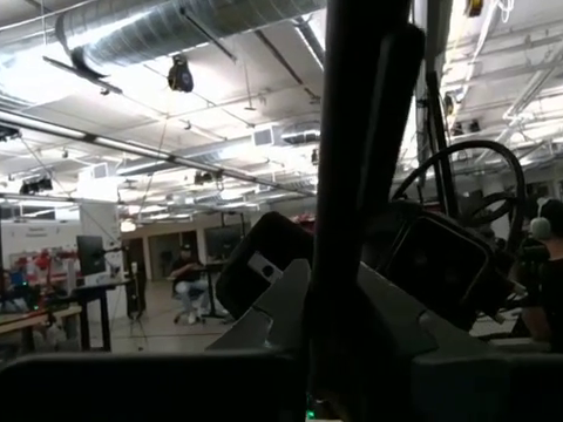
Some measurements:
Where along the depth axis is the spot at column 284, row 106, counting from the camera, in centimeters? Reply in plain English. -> The range from the camera to the spot at column 284, row 106 is 480.7 centimeters.
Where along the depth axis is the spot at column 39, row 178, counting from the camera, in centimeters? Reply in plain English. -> The range from the camera to the spot at column 39, row 178 is 521.1 centimeters.
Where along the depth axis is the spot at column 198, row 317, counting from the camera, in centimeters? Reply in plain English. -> The range from the camera to the spot at column 198, row 317 is 572.1 centimeters.
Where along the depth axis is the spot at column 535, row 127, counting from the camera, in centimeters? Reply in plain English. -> The range from the camera to the spot at column 535, row 127 is 506.3 centimeters.
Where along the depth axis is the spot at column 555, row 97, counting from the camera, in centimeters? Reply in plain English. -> The range from the camera to the spot at column 555, row 97 is 489.2 centimeters.
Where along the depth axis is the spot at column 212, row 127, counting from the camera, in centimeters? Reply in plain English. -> The range from the camera to the spot at column 212, row 127 is 507.4 centimeters.
